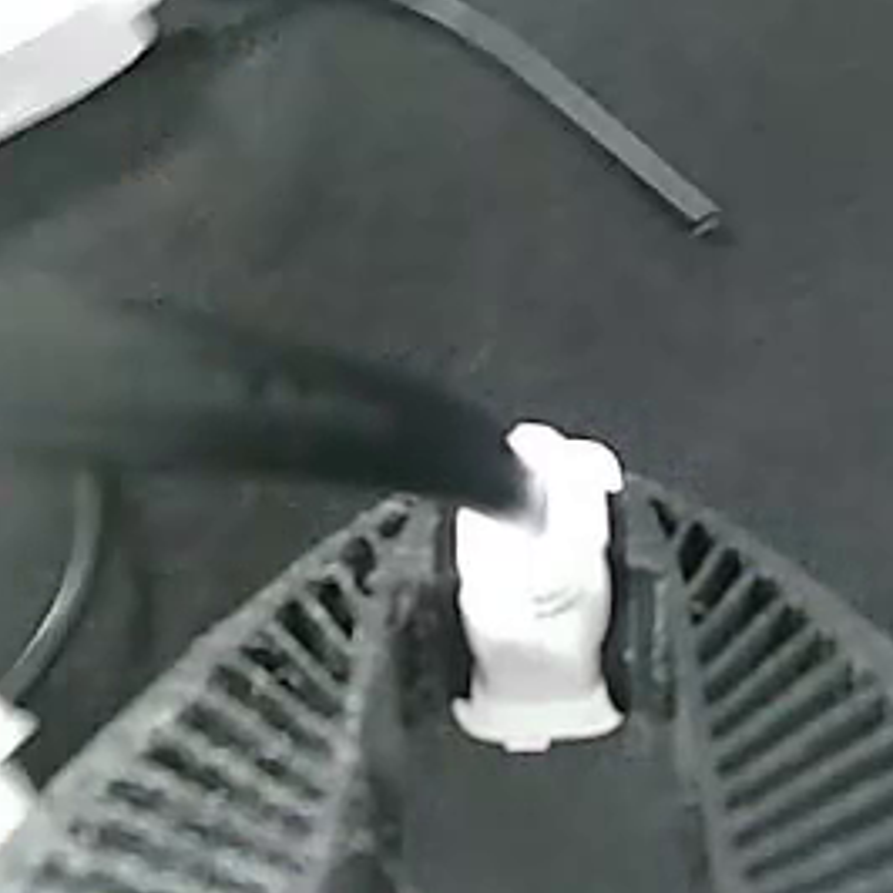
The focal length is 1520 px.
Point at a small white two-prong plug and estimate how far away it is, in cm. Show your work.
Pixel: (542, 592)
Opposite edges: (458, 587), (612, 587)
Size in the image = 612 - 458 = 154 px
Actual size: about 1.3 cm
Depth = focal length * actual size / size in the image = 1520 * 1.3 / 154 = 12.8 cm
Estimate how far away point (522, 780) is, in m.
0.229
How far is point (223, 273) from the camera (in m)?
0.266
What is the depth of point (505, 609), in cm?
12.2
